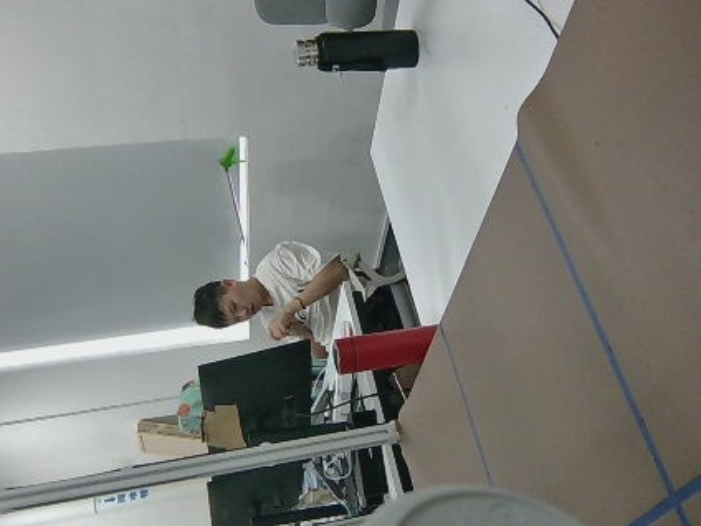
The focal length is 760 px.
The photo places the spot at pixel [493, 371] at a depth of 0.968 meters.
The spot at pixel [374, 57] lies at roughly 1.396 meters from the camera.
The camera depth at the spot at pixel [106, 477] is 1.345 meters.
Comparing the spot at pixel [442, 0] with the spot at pixel [579, 323], the object at greater depth is the spot at pixel [442, 0].
From the camera's viewpoint, the farther of the spot at pixel [673, 70] and the spot at pixel [584, 58] is the spot at pixel [584, 58].
distance from the spot at pixel [493, 371] to the spot at pixel [579, 323] is roughly 0.250 meters
